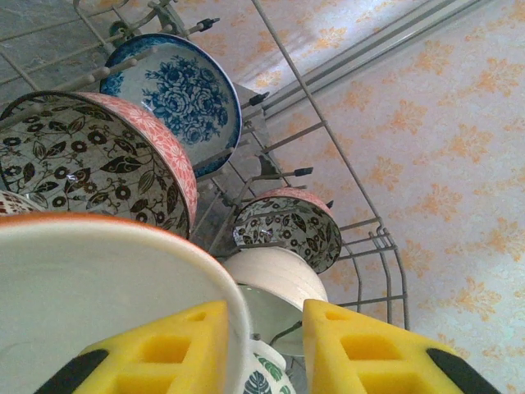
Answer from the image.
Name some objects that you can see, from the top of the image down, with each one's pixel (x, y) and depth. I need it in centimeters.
- blue floral bowl: [181, 84]; 28.6 cm
- black floral patterned bowl: [78, 154]; 21.0 cm
- metal dish rack: [219, 206]; 41.0 cm
- black floral patterned bowl: [295, 217]; 36.9 cm
- white bowl: [276, 283]; 24.0 cm
- green leaf patterned bowl: [266, 374]; 20.6 cm

